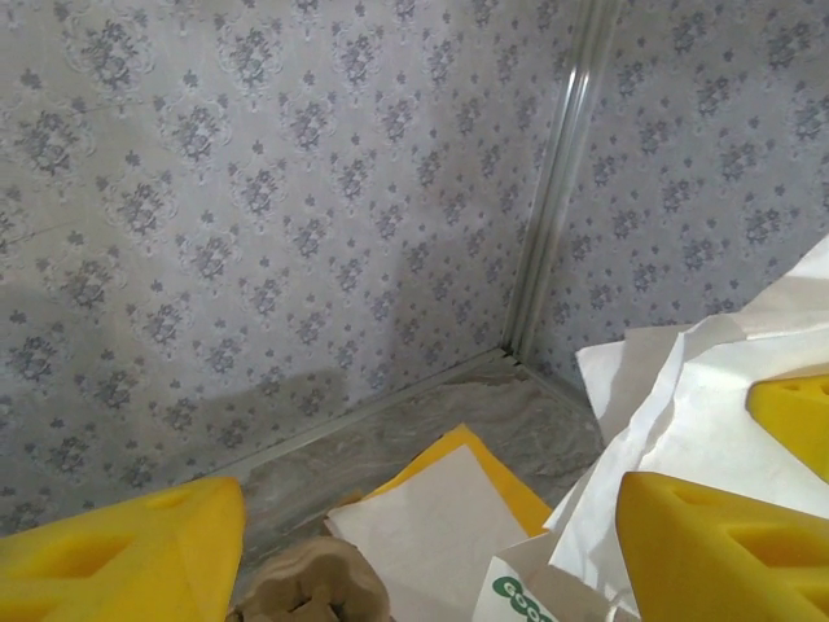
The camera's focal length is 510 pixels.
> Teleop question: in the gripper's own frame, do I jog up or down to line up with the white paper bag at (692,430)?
down
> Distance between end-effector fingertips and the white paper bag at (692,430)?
0.17 metres
